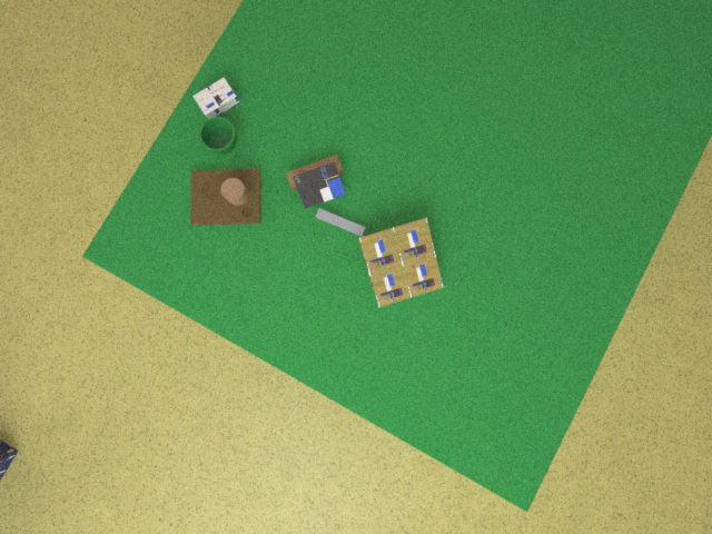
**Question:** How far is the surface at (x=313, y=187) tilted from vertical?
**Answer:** approximately 65 deg

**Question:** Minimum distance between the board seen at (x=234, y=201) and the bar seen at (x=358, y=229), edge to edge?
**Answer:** approximately 11.9 cm

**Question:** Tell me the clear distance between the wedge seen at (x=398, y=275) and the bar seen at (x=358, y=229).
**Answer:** approximately 0.9 cm

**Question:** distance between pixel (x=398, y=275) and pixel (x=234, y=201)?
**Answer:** approximately 37.3 cm

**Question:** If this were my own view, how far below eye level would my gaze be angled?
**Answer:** approximately 84 deg

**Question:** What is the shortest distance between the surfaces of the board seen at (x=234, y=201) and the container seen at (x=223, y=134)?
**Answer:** approximately 3.5 cm

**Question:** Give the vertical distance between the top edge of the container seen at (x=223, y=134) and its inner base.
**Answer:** approximately 3.1 cm

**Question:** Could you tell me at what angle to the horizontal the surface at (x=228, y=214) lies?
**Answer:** approximately 0 deg

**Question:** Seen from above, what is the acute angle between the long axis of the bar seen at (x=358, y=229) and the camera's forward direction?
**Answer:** approximately 68 deg

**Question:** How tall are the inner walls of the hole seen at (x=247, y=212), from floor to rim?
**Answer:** approximately 0.5 cm

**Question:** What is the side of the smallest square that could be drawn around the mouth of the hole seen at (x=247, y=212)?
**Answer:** approximately 2.3 cm

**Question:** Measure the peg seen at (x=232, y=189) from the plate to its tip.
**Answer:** approximately 4.0 cm

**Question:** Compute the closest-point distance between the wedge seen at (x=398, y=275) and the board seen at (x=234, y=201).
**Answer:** approximately 21.5 cm

